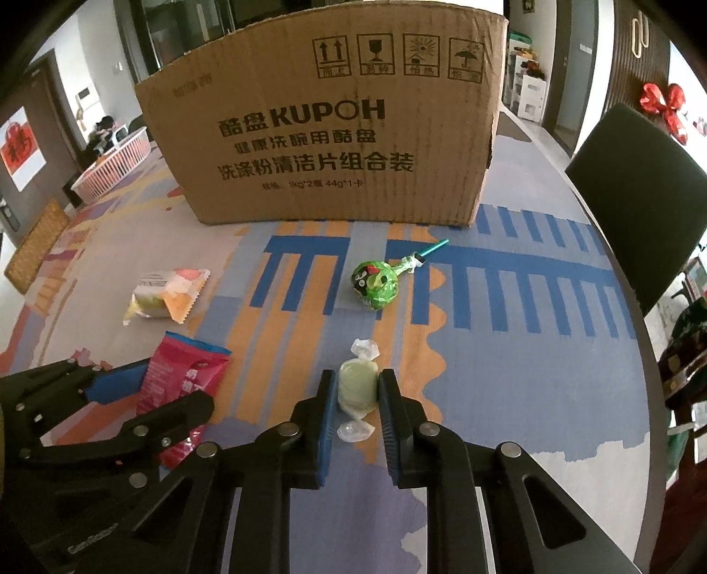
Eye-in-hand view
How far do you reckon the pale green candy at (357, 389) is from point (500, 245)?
The distance is about 0.139 metres.
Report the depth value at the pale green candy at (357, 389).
Maybe 0.117 metres.
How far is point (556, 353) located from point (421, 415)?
Around 0.098 metres, point to point.
